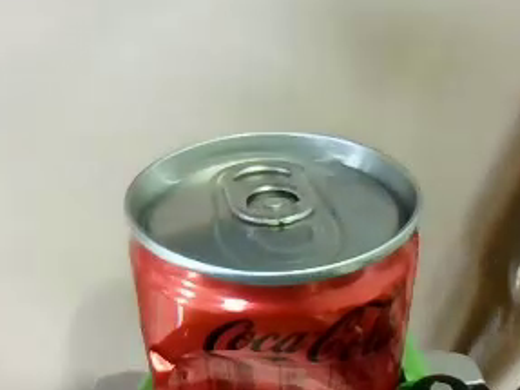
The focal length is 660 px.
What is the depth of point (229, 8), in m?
0.25
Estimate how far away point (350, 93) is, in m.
0.25
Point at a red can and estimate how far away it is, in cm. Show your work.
Pixel: (274, 242)
Endpoints: (146, 340), (405, 335)
Span in pixels = sqrt((405 - 146)**2 + (340 - 335)**2) = 259 px
Physical span ~ 4.3 cm
Depth = focal length * physical span / span in pixels = 660 * 4.3 / 259 = 11.0 cm
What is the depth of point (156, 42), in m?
0.25
